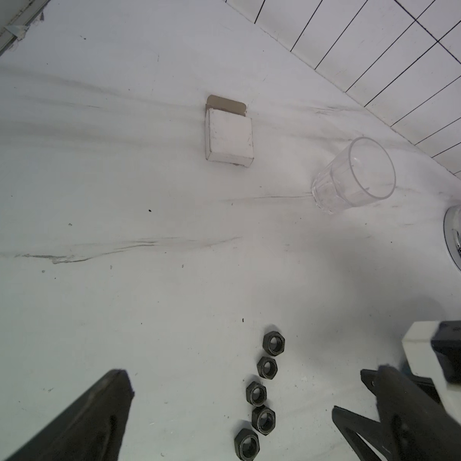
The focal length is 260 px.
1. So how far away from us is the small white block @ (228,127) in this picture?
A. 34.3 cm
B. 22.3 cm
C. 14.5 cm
A.
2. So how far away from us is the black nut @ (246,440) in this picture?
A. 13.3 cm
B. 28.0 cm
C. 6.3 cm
B.
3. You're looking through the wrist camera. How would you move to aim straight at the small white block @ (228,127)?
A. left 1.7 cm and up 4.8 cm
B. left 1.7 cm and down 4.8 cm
A.
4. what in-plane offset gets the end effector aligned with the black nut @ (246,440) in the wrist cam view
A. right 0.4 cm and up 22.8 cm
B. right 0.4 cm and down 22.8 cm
B.
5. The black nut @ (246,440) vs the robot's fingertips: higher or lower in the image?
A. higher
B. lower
B.
